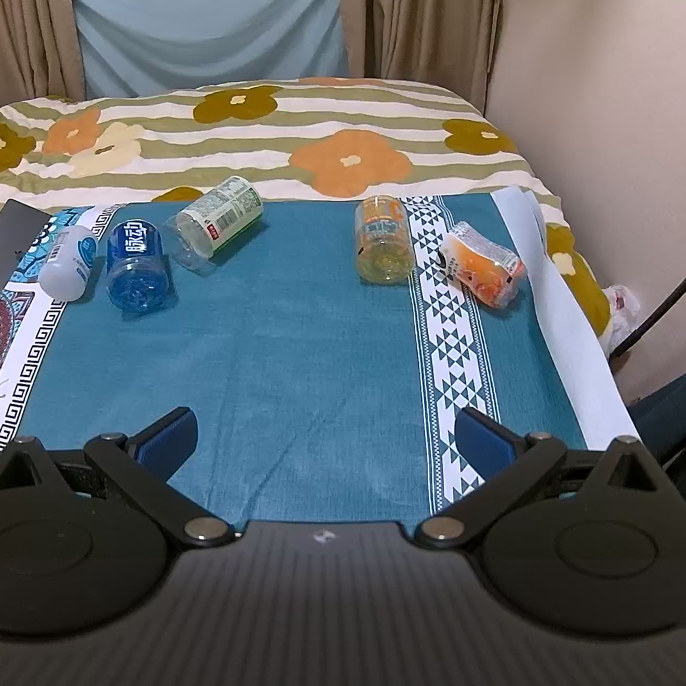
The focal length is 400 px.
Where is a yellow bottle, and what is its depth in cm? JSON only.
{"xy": [384, 250], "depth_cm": 38.7}
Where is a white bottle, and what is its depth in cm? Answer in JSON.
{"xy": [63, 277], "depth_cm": 38.0}
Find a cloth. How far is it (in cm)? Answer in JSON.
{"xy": [432, 33], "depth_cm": 117.9}
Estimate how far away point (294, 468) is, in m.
0.305
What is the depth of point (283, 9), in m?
1.212
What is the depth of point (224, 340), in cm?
38.0
